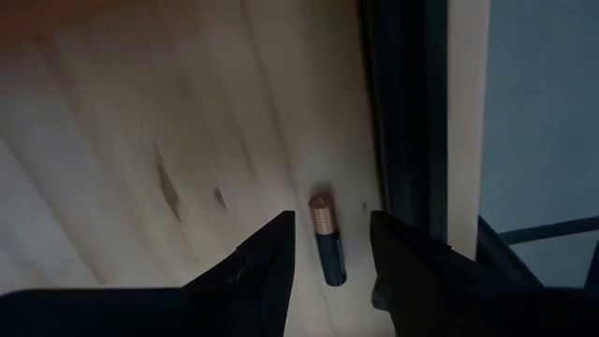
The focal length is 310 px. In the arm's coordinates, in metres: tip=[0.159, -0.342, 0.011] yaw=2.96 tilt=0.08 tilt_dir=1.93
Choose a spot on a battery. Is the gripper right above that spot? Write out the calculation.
Battery: at (327, 240)
Where the gripper would land: (326, 200)
Offset right in the image ~ 0.000 m
Offset up in the image ~ -0.018 m
Image right, in the arm's axes = (cos(yaw), sin(yaw)) = (cos(2.96), sin(2.96)) = (-0.984, 0.181)
Image up, in the arm's axes = (-sin(yaw), cos(yaw)) = (-0.181, -0.984)
Move = offset right * image right + offset up * image up = 0.000 * (-0.984, 0.181) + (-0.018) * (-0.181, -0.984) = (0.003, 0.018) m
New position = tip + move = (0.159, -0.342) + (0.003, 0.018) = (0.162, -0.324) m
Distance to move = sqrt(0.003**2 + 0.018**2) = 0.018 m
Lined up (within 0.02 m)? 0.018 < 0.02, so yes
